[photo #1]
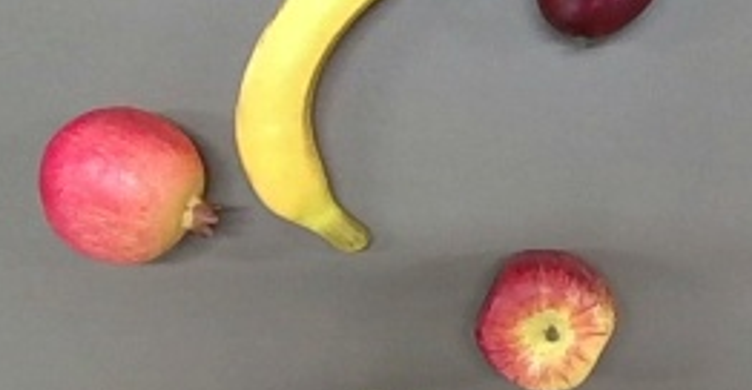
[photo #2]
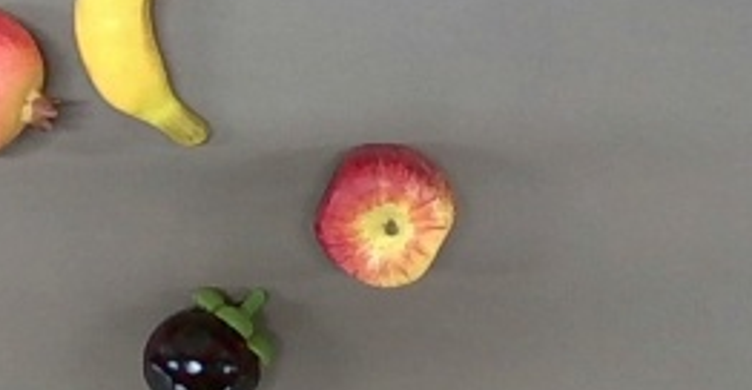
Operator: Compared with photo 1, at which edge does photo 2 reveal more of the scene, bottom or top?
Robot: bottom
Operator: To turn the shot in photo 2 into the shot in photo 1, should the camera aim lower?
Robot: no
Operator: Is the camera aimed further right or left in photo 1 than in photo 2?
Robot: left
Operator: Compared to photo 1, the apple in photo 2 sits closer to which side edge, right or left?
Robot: left
